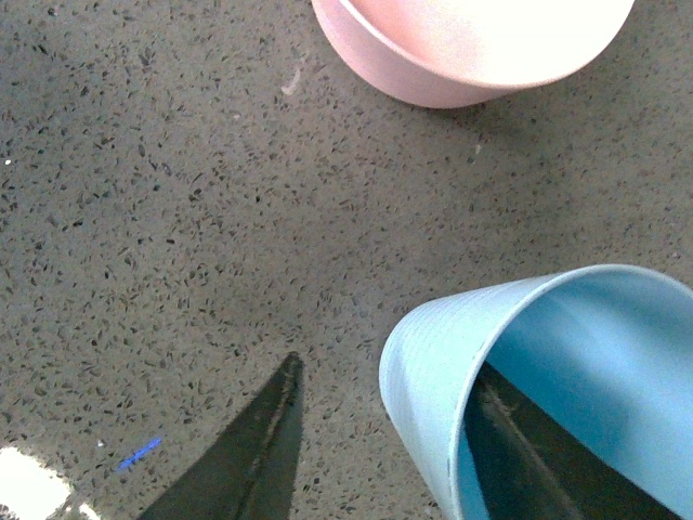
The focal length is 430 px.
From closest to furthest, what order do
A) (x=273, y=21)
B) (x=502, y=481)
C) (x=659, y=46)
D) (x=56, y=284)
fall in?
(x=502, y=481)
(x=56, y=284)
(x=273, y=21)
(x=659, y=46)

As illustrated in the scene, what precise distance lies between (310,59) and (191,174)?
6.3cm

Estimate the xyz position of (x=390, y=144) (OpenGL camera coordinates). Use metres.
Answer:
(0.017, 0.047, -0.168)

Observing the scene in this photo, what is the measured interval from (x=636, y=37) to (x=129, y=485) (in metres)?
0.280

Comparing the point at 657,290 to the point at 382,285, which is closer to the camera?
the point at 657,290

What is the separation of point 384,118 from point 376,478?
13.7 centimetres

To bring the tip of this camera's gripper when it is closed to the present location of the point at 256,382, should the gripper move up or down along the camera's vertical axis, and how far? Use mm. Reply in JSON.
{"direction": "down", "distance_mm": 19}

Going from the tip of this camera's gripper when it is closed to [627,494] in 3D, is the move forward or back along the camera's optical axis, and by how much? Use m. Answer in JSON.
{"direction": "back", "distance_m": 0.041}

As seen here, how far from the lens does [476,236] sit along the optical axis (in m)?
0.175

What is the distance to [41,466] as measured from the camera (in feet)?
0.443

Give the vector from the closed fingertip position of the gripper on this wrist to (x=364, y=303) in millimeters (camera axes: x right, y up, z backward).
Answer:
(-1, 8, -62)

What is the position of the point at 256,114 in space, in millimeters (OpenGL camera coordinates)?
(-33, 55, -156)

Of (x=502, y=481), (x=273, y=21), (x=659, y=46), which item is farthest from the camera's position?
(x=659, y=46)

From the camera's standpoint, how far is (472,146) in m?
0.176

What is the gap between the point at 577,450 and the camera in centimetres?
6.7

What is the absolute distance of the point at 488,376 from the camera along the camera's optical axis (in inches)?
3.40

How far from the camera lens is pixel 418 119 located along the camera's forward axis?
0.171 meters

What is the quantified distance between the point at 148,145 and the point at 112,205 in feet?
0.078

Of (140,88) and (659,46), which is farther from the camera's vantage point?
(659,46)

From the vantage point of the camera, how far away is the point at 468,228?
17.4 cm

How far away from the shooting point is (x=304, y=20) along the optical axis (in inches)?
6.41

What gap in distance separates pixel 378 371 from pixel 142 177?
0.109m

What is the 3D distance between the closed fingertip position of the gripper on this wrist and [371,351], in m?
0.062

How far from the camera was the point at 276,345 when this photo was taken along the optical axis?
0.505ft

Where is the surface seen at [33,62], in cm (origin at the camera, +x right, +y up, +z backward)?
(-10.3, 6.7, -14.0)

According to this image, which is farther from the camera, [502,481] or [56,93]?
[56,93]

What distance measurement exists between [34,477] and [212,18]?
16.5 centimetres
